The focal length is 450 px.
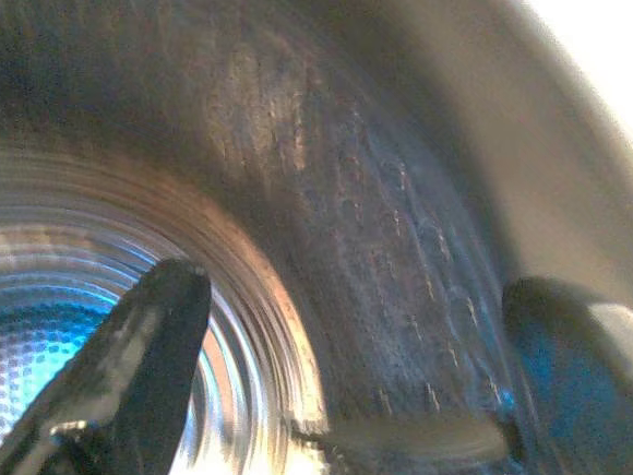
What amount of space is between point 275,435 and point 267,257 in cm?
20.1

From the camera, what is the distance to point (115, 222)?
49.9cm

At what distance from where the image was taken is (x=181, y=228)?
0.535m

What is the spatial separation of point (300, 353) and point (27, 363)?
29.7 centimetres

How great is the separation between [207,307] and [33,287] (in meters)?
0.437

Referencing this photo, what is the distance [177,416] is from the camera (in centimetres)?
7.8

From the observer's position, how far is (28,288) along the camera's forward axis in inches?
17.82

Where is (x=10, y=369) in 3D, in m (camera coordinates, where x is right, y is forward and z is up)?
(-0.327, 0.469, -0.141)

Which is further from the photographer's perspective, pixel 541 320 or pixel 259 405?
pixel 259 405

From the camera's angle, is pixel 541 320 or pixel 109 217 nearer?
pixel 541 320

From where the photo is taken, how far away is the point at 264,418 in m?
0.506

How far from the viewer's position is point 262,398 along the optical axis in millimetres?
507

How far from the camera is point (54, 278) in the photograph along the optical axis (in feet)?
1.522

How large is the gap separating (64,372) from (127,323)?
1.0 cm

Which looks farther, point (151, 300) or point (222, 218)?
point (222, 218)

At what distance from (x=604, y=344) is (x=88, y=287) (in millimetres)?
533

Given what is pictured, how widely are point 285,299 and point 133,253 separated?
0.591 feet

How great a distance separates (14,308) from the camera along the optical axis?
0.456 m

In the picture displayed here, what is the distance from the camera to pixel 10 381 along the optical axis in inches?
18.21

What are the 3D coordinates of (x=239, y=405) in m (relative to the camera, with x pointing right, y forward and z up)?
(-0.085, 0.485, -0.185)

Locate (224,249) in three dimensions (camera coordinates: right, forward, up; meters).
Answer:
(-0.110, 0.531, -0.014)
